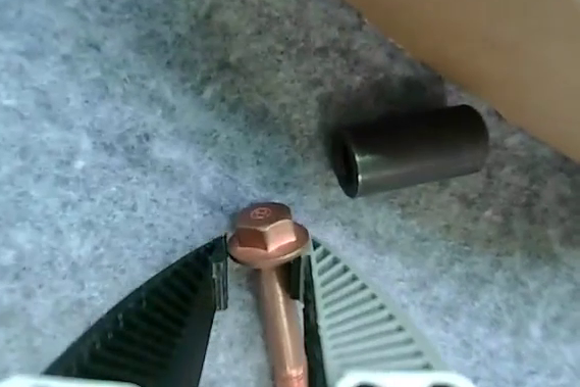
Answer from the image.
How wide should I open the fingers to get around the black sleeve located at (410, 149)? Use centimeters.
Roughly 1.8 centimeters.
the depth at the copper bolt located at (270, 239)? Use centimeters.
Roughly 10.7 centimeters from the viewpoint.
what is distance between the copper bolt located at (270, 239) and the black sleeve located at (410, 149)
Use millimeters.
About 38 millimeters, straight-line.
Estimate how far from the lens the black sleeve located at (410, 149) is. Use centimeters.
About 10.7 centimeters from the camera.
